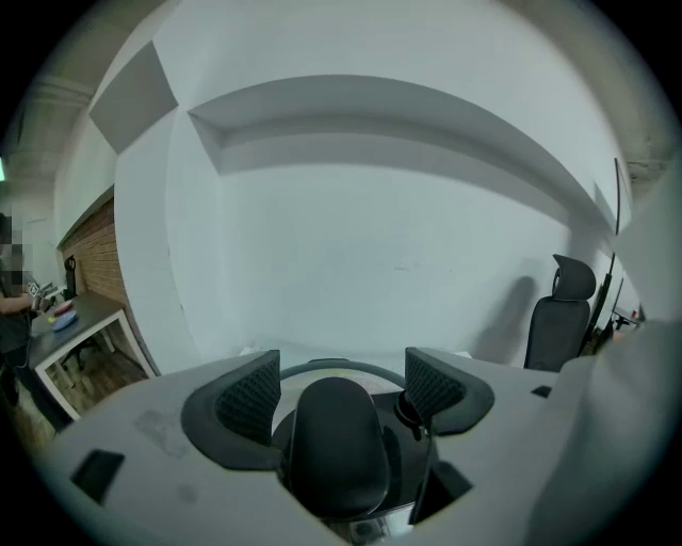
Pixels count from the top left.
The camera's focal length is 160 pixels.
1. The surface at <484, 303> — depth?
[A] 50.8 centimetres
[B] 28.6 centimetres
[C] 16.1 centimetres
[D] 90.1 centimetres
[A] 50.8 centimetres
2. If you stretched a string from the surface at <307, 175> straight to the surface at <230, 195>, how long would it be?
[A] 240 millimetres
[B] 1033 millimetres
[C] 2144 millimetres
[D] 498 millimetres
[A] 240 millimetres
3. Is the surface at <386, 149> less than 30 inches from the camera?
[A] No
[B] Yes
[B] Yes
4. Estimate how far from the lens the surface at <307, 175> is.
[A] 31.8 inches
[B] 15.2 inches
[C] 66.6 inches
[B] 15.2 inches
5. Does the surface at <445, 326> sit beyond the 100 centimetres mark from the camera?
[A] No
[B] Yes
[A] No
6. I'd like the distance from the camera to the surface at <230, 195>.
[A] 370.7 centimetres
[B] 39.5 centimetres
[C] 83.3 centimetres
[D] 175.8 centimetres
[B] 39.5 centimetres
